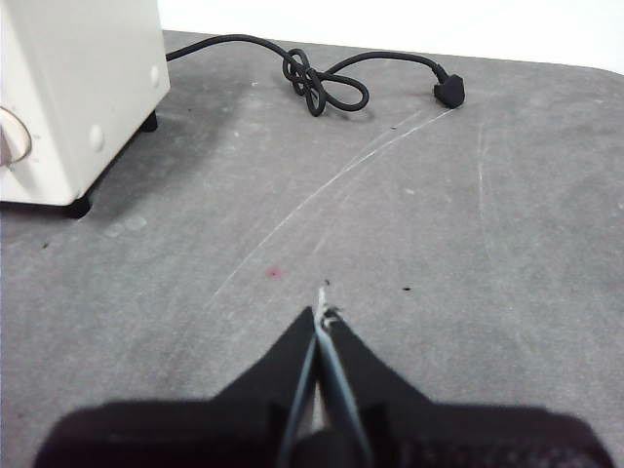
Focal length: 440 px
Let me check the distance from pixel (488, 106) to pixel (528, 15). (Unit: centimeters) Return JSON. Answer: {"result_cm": 21.9}
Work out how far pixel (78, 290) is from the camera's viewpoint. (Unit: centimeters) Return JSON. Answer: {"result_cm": 27.0}
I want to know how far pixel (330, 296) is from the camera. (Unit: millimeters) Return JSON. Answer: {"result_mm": 280}
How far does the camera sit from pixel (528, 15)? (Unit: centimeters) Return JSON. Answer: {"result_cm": 64.2}
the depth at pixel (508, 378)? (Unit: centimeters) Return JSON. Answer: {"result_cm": 24.1}
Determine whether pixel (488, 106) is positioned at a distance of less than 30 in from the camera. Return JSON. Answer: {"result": true}
